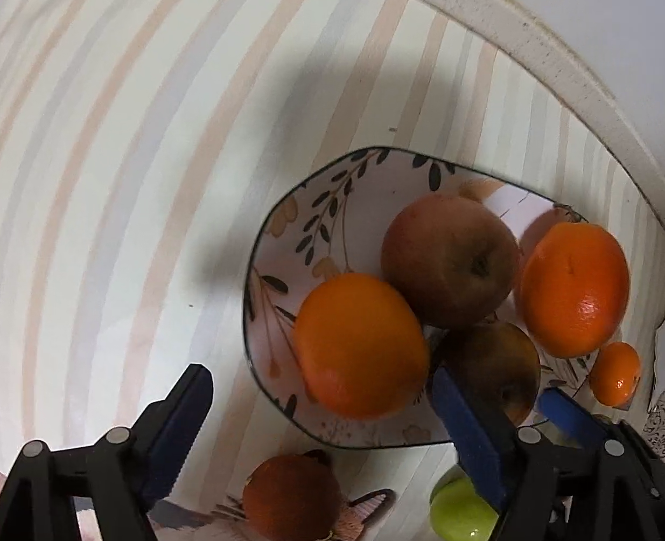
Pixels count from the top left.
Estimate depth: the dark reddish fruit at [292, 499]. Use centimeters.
About 13.5 centimeters.
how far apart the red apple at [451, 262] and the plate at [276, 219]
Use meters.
About 0.076 meters.
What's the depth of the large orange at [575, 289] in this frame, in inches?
About 5.5 inches.
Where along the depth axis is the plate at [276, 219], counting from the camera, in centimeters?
About 14.2 centimeters.
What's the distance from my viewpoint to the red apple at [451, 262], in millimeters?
About 122 millimeters.
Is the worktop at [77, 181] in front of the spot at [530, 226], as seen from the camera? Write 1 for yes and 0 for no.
1
